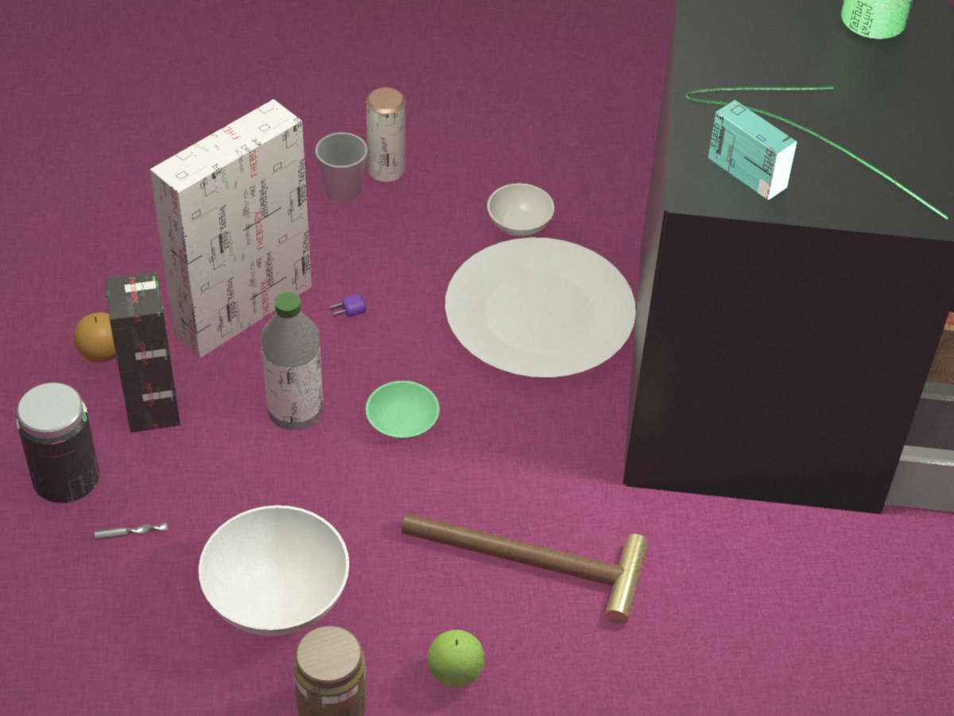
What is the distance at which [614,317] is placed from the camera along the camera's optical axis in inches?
91.68

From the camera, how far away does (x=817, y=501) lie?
7.021 feet

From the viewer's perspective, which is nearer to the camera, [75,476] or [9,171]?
[75,476]

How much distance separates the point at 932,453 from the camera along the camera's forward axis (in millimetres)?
2198

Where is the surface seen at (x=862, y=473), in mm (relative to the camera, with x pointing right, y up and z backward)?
(453, -136, -2091)

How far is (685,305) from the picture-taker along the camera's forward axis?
191.3 cm

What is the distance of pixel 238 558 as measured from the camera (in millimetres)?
2052

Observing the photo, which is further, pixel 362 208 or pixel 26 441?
pixel 362 208

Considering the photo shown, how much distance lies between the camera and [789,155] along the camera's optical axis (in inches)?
71.02

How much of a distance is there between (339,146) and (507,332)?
0.378 m

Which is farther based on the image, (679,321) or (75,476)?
(75,476)

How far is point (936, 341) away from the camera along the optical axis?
1911 millimetres

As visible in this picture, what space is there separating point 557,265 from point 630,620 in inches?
22.03

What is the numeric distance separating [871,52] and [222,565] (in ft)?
3.069

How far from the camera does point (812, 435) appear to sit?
6.726ft

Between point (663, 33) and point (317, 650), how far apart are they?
1270mm

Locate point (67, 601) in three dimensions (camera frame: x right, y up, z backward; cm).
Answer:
(-46.6, -27.7, -202.8)
